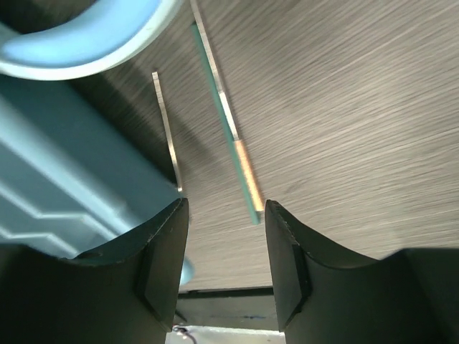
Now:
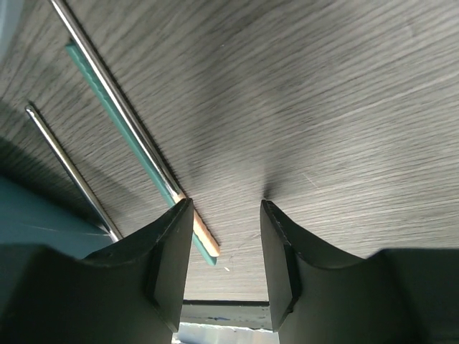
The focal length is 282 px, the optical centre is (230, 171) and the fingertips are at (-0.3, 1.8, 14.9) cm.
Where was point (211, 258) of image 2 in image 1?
[256, 215]
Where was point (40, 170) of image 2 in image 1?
[143, 128]
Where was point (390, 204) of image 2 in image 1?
[394, 142]
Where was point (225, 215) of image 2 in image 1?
[271, 164]
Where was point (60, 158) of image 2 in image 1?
[161, 114]
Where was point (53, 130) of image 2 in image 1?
[163, 90]
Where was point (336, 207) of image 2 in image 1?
[355, 148]
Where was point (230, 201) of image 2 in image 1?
[276, 148]
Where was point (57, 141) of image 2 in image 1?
[163, 100]
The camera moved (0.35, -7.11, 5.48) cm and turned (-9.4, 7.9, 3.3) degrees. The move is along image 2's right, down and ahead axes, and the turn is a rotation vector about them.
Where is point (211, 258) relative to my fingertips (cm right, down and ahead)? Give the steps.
Match in image 1: (256, 215)
Lens distortion: small
Corrected for the turn = (256, 215) rotated by (9.4, -7.9, -3.3) degrees = (218, 168)
Parallax in y = 168 - 258 = -90 px
Pixels from centre = 168 - 171 = -3 px
Depth = (focal length × move down - pixels from centre × move ahead) / parallax = (282 × (-7.11) - (-3) × 5.48) / (-90) = (-2005.02 - (-16.44)) / (-90) = -1988.58 / (-90) = 22.1 cm
Right of the camera = (x - centre x) × depth / focal length = (211 - 230) × 22.1 / 282 = -1.5 cm
Down from the camera = (y - centre y) × depth / focal length = (258 - 171) × 22.1 / 282 = 6.8 cm
From the fingertips = (right, down, depth) - fingertips = (-1.5, 6.8, 22.1) - (-0.3, 1.8, 14.9) = (-1.2, 5.0, 7.2) cm
Would closing now pinch that exact spot? no
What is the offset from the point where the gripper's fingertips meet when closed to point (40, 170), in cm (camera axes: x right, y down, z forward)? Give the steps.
Match in image 1: (143, 128)
Lens distortion: small
Corrected for the turn = (143, 128) rotated by (9.4, -7.9, -3.3) degrees = (90, 82)
Parallax in y = 82 - 170 = -88 px
Pixels from centre = 82 - 171 = -89 px
Depth = (focal length × move down - pixels from centre × move ahead) / parallax = (282 × (-7.11) - (-89) × 5.48) / (-88) = (-2005.02 - (-487.72)) / (-88) = -1517.3 / (-88) = 17.2 cm
Right of the camera ≈ -11.7 cm
Down from the camera ≈ 0.0 cm
From the fingertips = (right, down, depth) - fingertips = (-11.7, 0.0, 17.2) - (-0.3, 1.8, 14.9) = (-11.4, -1.8, 2.3) cm
Would closing now pinch that exact spot? no
